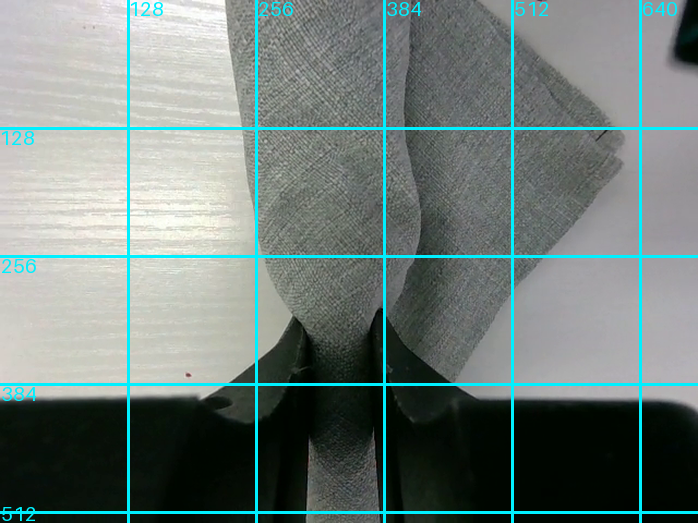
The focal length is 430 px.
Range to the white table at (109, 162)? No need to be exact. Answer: Approximately 5 inches.
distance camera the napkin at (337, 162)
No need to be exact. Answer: Approximately 5 inches.
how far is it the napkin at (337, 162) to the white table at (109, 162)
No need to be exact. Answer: Approximately 3 inches.
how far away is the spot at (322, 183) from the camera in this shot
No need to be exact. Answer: Approximately 5 inches.
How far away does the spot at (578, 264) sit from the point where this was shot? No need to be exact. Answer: Approximately 6 inches.
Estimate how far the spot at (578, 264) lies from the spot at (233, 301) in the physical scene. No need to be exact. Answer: Approximately 5 inches.
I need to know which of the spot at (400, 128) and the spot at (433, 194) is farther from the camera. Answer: The spot at (433, 194).
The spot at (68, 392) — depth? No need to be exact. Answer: Approximately 6 inches.
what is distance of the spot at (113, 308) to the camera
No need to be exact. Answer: Approximately 6 inches.
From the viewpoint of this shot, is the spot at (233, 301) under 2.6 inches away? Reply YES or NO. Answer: NO.
